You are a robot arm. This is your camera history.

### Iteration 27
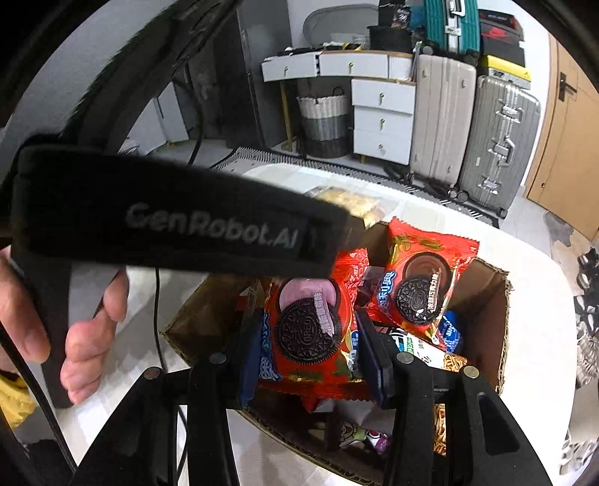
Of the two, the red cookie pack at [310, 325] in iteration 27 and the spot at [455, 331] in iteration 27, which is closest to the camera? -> red cookie pack at [310, 325] in iteration 27

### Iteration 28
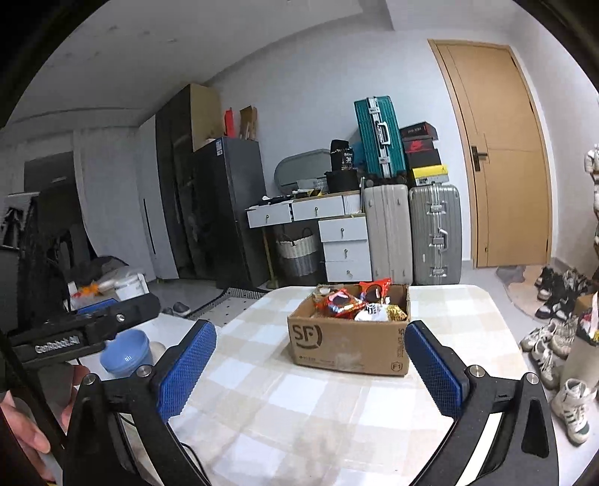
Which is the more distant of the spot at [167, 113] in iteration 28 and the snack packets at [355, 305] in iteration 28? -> spot at [167, 113] in iteration 28
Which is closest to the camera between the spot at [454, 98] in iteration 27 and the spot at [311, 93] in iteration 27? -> spot at [454, 98] in iteration 27
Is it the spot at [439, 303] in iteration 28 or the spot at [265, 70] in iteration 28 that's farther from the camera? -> spot at [265, 70] in iteration 28
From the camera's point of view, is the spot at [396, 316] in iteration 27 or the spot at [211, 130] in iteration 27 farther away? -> spot at [211, 130] in iteration 27
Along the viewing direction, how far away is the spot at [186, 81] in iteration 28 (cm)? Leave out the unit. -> 221.1
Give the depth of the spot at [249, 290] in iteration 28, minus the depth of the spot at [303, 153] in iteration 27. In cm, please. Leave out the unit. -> 57.3
